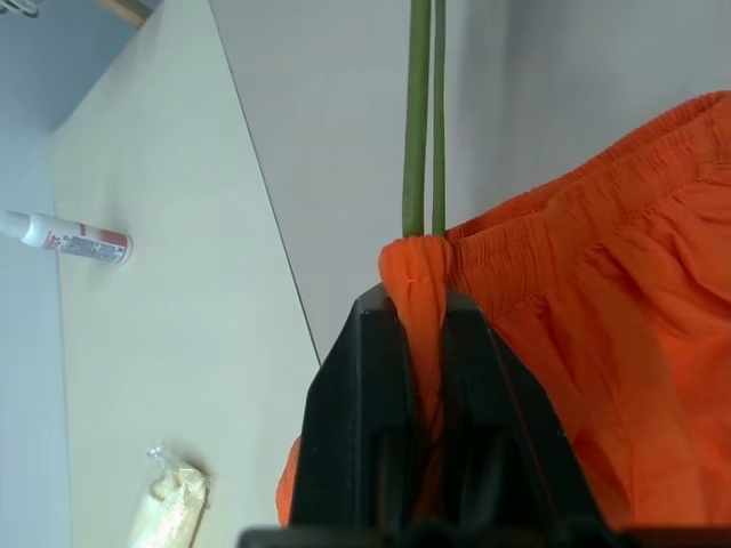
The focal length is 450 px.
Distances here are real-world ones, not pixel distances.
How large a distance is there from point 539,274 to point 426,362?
0.056m

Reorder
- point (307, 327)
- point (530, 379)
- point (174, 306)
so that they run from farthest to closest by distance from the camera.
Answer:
1. point (174, 306)
2. point (307, 327)
3. point (530, 379)

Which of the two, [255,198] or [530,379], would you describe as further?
[255,198]

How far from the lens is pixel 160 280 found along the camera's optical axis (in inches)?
19.05

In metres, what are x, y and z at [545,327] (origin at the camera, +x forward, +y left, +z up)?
(0.113, -0.045, -0.014)

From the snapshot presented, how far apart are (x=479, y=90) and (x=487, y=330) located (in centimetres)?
27.7

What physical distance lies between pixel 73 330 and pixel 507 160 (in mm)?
566

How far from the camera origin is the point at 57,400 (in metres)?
0.539

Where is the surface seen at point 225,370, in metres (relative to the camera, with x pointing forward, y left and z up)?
(0.400, 0.125, -0.086)

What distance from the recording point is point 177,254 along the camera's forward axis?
1.558ft

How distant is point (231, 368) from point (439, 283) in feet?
1.167

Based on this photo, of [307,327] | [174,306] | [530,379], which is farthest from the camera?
[174,306]

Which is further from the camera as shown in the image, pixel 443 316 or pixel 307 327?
pixel 307 327

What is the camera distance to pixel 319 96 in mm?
398

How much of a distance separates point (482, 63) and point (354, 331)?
0.965 feet

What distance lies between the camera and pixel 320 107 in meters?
0.394

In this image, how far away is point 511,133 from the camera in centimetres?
28.7

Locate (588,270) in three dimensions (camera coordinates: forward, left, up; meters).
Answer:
(0.125, -0.062, 0.001)

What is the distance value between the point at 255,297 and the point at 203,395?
10.5 centimetres

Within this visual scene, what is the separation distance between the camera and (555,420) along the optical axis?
0.063 metres

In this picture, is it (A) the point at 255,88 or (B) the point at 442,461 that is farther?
(A) the point at 255,88

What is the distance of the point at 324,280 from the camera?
35.7cm

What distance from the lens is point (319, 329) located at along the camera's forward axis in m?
0.351
